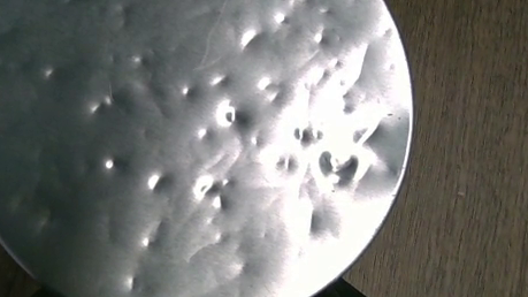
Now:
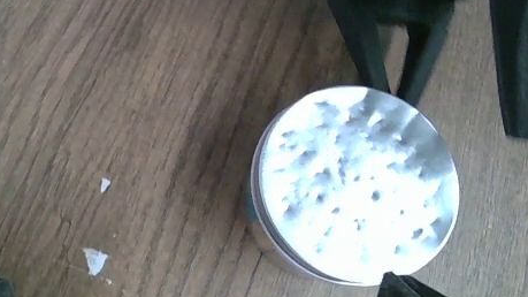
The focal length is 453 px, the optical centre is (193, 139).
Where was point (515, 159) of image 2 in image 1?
[502, 75]
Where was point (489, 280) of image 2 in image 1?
[462, 282]
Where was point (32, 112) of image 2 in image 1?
out of view
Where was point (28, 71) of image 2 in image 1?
out of view
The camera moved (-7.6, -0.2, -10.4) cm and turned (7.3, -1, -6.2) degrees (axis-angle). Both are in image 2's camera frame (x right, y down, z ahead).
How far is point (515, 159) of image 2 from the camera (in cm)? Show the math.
Match in image 1: (502, 75)
Lens distortion: too large to triangulate
Depth by eye ≈ 25.8 cm
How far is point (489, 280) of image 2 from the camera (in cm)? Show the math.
Match in image 1: (462, 282)
Lens distortion: small
Corrected for the turn = (462, 282) rotated by (-7.3, 1, 6.2) degrees = (467, 382)
Parallax in y = 382 - 280 = 102 px
Pixels from centre = 382 - 139 = 243 px
Depth = (focal length × move down - pixels from centre × move ahead) / parallax = (453 × (-0.2) - 243 × (-10.4)) / 102 = (-90.6 - (-2527.2)) / 102 = 2436.6 / 102 = 23.9 cm
